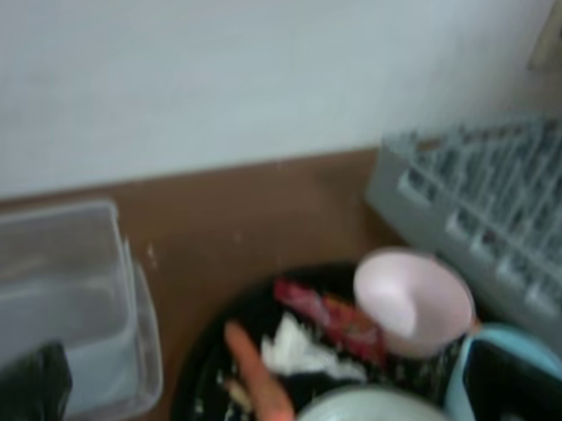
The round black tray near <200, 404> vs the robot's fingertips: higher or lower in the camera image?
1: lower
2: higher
1
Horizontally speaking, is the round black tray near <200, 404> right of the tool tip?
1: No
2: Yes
1
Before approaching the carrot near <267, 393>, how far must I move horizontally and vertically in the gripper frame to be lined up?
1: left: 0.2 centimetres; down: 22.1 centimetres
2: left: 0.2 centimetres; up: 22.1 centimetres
1
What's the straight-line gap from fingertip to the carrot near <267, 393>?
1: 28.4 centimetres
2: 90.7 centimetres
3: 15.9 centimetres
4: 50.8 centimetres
1
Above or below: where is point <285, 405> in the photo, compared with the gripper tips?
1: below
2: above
1
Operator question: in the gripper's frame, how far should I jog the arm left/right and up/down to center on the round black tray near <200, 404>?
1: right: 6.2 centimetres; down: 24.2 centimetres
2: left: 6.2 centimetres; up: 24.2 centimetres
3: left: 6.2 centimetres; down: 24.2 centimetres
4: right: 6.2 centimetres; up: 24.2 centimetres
3
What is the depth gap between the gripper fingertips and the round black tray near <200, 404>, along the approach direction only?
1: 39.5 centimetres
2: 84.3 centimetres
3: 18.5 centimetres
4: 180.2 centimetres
3
